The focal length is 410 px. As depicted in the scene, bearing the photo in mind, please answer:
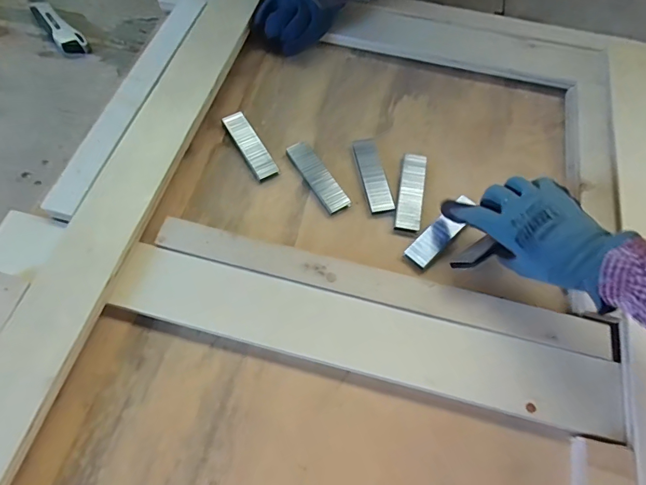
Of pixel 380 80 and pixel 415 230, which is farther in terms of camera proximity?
pixel 380 80

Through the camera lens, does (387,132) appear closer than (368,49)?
Yes

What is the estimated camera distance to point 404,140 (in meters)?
0.523

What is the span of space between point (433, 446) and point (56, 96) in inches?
25.05

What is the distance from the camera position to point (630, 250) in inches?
12.87

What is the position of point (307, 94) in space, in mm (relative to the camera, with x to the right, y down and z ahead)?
(-21, -201, 562)

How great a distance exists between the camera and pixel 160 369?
0.402m

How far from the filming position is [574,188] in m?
0.482

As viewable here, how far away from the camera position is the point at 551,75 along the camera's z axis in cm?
56.7

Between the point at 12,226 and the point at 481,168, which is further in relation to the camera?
the point at 481,168

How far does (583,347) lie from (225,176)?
0.421 m

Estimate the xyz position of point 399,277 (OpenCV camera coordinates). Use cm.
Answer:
(7.8, 3.5, 42.4)

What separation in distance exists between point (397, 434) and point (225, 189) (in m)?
0.323

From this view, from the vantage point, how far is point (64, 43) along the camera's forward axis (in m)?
0.602

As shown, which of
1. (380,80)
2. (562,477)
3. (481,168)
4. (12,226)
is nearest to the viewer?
(562,477)

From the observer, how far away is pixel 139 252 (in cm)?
43.5

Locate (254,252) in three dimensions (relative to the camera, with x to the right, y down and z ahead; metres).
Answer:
(-0.073, 0.010, 0.439)

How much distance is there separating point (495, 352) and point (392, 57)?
43.1 cm

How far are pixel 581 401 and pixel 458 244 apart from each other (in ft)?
0.606

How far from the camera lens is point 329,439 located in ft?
1.225

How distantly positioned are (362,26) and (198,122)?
0.926 ft

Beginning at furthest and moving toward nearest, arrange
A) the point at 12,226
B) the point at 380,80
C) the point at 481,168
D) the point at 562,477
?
the point at 380,80, the point at 481,168, the point at 12,226, the point at 562,477

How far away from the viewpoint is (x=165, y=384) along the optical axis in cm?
39.6
